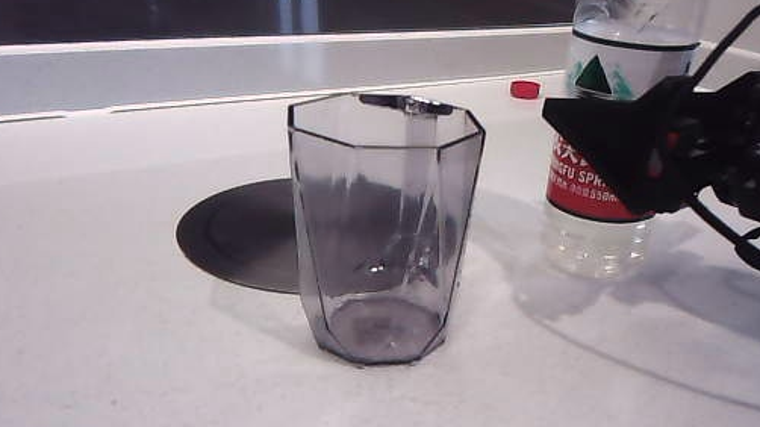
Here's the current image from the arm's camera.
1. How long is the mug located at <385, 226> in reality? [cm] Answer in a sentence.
Tip to tip, the mug located at <385, 226> measures about 12.4 cm.
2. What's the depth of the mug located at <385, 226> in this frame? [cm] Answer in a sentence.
The z-distance from the camera to the mug located at <385, 226> is 27.0 cm.
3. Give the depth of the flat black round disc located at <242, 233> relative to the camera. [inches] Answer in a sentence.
The flat black round disc located at <242, 233> sits 16.0 in from the camera.
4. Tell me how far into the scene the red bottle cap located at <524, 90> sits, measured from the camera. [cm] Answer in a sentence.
The camera sees the red bottle cap located at <524, 90> at a depth of 75.6 cm.
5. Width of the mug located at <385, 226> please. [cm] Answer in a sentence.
The width across the mug located at <385, 226> works out to 7.0 cm.
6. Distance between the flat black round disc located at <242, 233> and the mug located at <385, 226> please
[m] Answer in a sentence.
The flat black round disc located at <242, 233> and the mug located at <385, 226> are 0.168 m apart.
